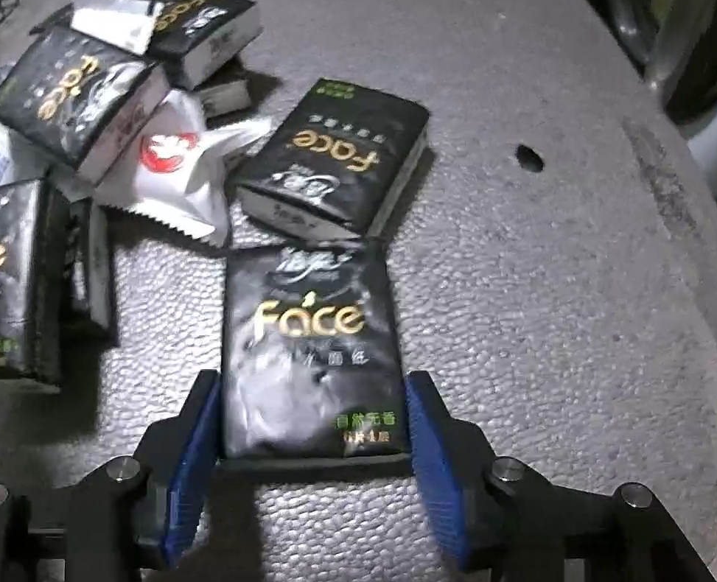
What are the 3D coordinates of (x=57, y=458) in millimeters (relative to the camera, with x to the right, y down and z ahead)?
(-91, 54, 111)

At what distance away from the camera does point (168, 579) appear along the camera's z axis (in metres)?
0.099

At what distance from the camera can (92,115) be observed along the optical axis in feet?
0.378

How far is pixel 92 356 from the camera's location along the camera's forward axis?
0.127 meters

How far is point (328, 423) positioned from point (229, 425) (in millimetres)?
24

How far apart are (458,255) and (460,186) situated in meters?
0.029

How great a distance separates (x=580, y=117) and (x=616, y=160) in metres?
0.027

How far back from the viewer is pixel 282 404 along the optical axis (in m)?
0.106

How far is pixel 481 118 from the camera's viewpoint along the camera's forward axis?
17.7 centimetres

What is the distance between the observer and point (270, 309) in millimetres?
116

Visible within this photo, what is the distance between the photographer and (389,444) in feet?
0.341

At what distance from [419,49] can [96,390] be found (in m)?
0.201

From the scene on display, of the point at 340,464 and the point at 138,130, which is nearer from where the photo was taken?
the point at 340,464

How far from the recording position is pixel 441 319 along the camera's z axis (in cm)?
13.8

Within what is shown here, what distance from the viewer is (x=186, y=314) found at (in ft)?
0.443

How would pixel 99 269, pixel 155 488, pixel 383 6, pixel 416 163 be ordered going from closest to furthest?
1. pixel 155 488
2. pixel 99 269
3. pixel 416 163
4. pixel 383 6

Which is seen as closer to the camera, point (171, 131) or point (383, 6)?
point (171, 131)

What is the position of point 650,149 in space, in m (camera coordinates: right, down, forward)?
(0.140, -0.063, 0.176)

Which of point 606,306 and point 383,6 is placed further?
point 383,6

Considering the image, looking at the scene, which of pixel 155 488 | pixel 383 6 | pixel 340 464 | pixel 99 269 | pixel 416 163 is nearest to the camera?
pixel 155 488

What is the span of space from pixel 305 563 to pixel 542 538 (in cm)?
6.9

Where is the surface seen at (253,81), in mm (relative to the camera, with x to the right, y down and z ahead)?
(-46, -94, 185)

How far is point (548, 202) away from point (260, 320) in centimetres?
11.4
